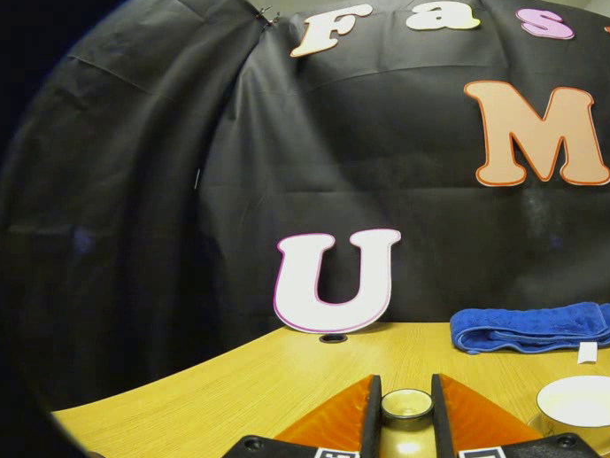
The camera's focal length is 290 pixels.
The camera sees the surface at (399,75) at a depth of 24.6 inches.
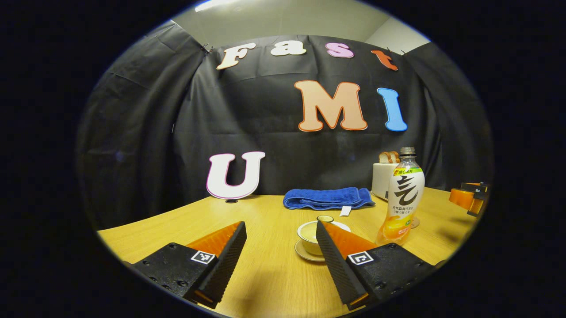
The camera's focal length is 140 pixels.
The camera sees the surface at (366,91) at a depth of 22.4 inches.
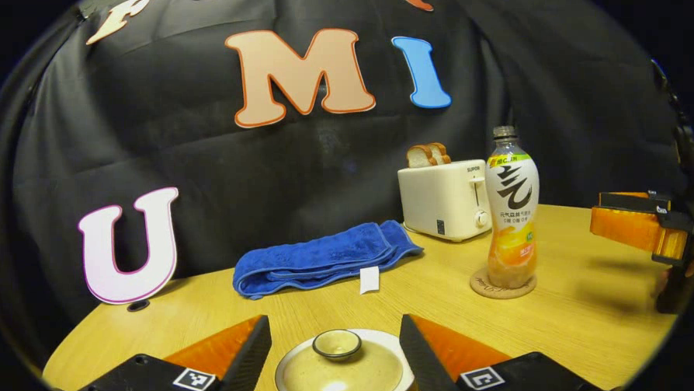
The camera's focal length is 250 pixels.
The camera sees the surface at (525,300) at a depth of 7.5 inches.
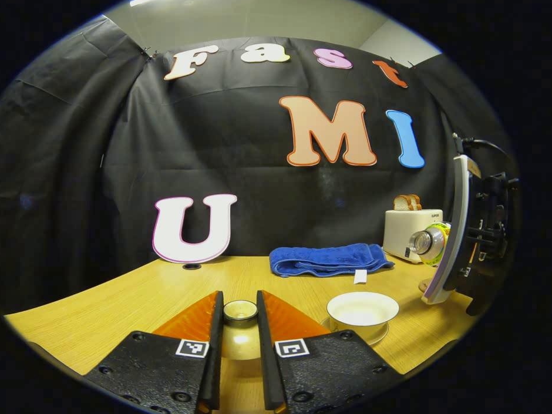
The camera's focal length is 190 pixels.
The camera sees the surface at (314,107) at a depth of 23.8 inches.
